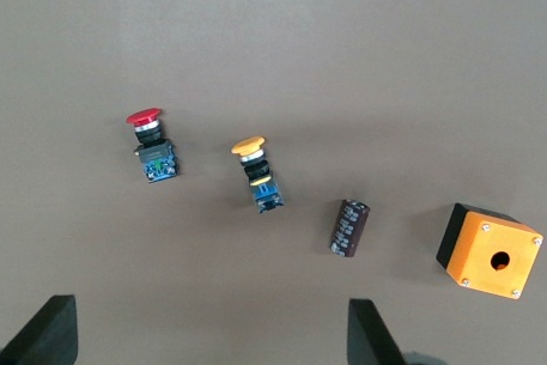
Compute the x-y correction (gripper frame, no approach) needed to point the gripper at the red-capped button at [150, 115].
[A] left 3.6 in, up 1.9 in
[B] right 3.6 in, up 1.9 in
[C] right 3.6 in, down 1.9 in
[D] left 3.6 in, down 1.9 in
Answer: [A]
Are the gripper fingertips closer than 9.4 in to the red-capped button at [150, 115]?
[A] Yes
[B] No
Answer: [B]
